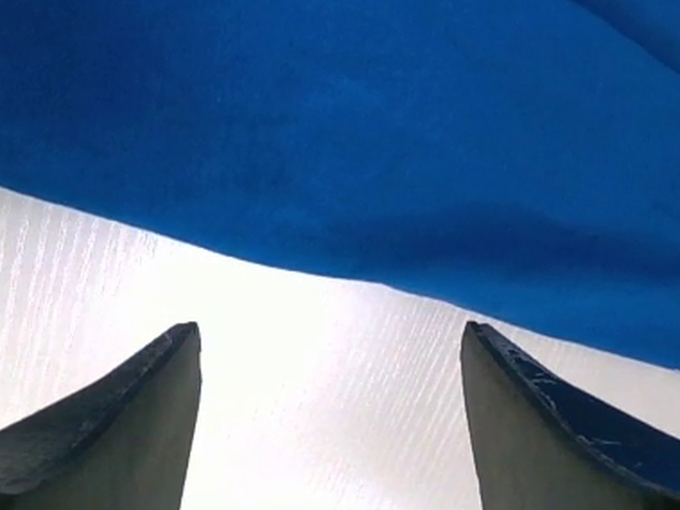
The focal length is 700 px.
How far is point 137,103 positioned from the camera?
0.17m

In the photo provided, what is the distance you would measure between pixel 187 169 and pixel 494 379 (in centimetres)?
9.9

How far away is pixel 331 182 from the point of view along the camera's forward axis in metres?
0.20

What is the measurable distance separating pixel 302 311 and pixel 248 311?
0.02m

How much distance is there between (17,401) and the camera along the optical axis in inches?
7.61

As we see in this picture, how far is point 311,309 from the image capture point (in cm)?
22.0

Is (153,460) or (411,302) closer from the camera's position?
(153,460)

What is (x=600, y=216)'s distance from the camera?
24.6cm

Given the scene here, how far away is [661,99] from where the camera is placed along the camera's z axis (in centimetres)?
23.6

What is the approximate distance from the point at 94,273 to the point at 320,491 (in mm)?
119

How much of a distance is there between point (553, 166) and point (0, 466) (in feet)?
0.64

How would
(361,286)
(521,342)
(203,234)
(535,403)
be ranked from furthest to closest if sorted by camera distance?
(521,342) > (361,286) > (203,234) > (535,403)

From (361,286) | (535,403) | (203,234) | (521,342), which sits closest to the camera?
(535,403)

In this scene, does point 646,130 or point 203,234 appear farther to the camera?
point 646,130

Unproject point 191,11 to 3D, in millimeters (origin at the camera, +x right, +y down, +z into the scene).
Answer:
(-36, -58, 166)

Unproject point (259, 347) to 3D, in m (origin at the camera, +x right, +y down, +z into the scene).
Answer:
(-0.025, 0.029, 0.218)

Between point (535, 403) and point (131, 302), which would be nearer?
point (535, 403)

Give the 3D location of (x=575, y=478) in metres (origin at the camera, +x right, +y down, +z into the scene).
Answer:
(0.027, 0.026, 0.081)

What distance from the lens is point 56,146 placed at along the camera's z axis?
0.17 m

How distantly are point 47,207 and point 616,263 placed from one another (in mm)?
195

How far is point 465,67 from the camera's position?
0.663ft

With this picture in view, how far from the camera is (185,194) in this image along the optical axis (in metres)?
0.18

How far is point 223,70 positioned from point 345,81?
0.112 feet
